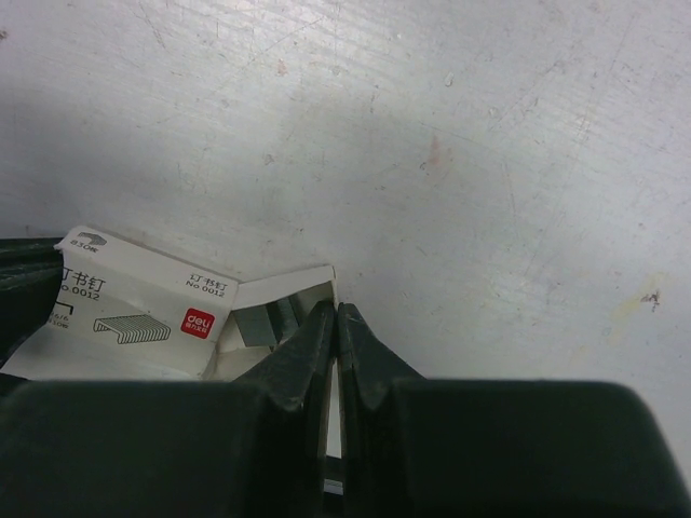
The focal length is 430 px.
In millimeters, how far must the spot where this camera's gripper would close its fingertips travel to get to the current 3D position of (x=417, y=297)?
30

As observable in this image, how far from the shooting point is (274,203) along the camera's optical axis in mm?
138

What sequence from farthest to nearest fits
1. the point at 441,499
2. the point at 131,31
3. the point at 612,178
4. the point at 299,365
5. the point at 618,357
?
the point at 618,357, the point at 612,178, the point at 131,31, the point at 299,365, the point at 441,499

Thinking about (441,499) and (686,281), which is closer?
(441,499)

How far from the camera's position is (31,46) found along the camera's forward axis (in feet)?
0.393

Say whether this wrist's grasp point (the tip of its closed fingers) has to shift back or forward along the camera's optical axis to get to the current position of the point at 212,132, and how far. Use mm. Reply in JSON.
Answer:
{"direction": "back", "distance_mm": 19}

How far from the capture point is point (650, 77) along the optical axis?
13.1 centimetres

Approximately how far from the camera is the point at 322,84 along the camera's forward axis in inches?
5.00

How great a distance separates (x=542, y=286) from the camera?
0.153m

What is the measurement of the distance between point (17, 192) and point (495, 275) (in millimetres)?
160

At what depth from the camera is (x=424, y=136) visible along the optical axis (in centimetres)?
13.4

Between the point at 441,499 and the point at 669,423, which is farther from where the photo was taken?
the point at 669,423

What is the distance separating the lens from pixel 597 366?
0.166 m

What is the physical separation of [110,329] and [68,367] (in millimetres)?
37

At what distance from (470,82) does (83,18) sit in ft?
0.371

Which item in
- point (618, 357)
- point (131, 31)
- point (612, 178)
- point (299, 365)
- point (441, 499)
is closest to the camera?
point (441, 499)

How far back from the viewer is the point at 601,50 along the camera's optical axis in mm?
128

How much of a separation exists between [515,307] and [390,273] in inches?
1.92

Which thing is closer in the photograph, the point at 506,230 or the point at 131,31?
the point at 131,31

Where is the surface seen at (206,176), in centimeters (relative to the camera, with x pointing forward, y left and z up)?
(13.4, 4.3, 2.6)

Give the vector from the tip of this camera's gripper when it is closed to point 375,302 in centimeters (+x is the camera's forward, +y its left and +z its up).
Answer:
(0.2, -1.4, 0.3)

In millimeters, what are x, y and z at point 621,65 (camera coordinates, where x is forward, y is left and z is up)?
(129, -86, 59)

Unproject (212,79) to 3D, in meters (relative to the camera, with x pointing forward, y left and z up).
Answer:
(0.125, 0.039, 0.053)

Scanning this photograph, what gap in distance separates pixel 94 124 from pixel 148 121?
0.016 metres

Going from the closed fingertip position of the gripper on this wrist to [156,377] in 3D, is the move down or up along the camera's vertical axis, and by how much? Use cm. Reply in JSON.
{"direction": "down", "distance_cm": 2.6}

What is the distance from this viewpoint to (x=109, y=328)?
0.135 meters

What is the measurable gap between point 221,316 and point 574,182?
12.5cm
